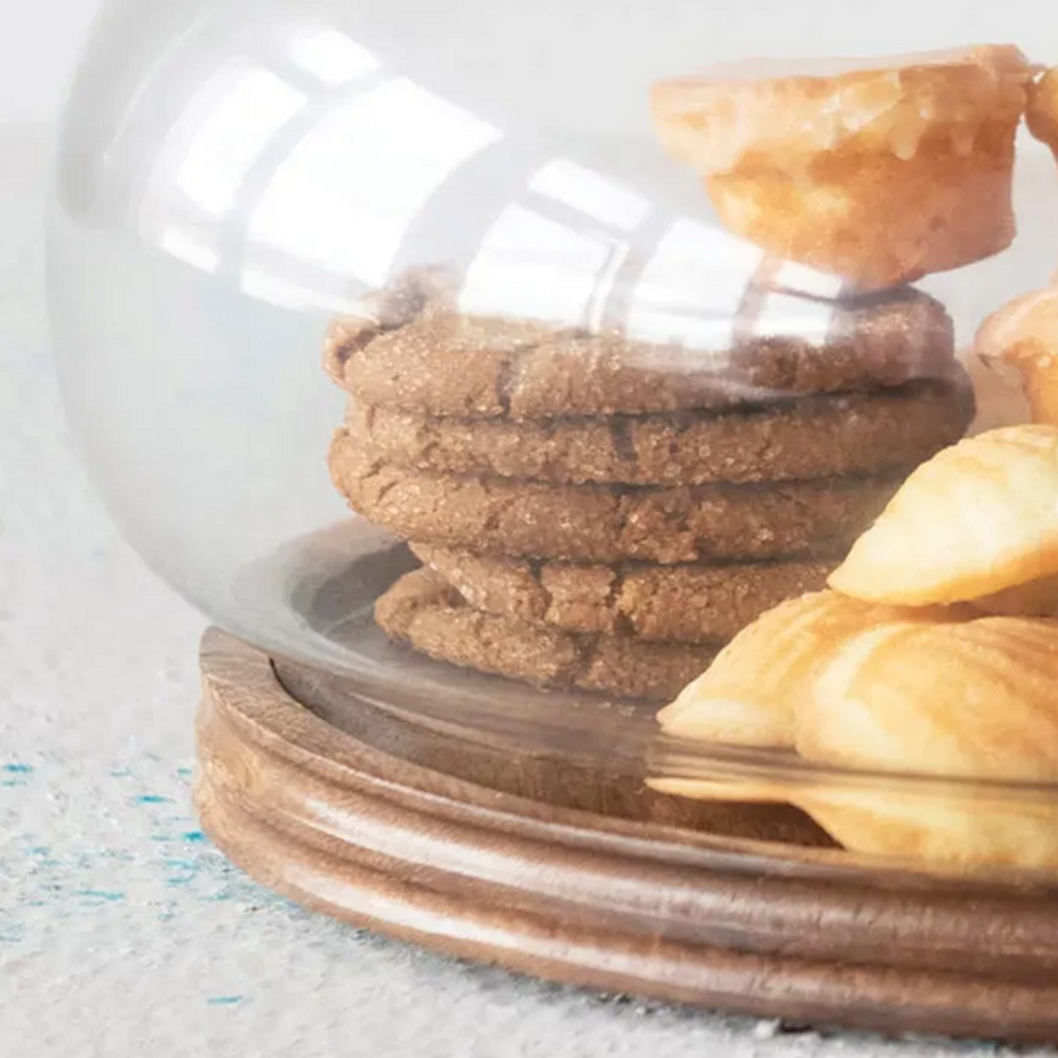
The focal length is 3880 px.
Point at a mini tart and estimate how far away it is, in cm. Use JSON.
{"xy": [859, 157], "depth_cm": 48.6}
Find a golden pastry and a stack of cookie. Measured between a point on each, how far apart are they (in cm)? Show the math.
Golden pastry: at (981, 740), depth: about 46.3 cm
Stack of cookie: at (622, 476), depth: about 49.0 cm
Offset across the image: about 5.3 cm
Depth offset = 49.0 - 46.3 = 2.7 cm
Straight-line distance = sqrt(offset across the image^2 + depth offset^2) = sqrt(5.3^2 + 2.7^2) = 5.9 cm
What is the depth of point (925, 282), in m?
0.49
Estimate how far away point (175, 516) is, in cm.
54.7
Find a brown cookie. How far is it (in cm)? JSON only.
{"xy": [631, 369], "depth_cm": 48.6}
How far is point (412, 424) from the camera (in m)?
0.51
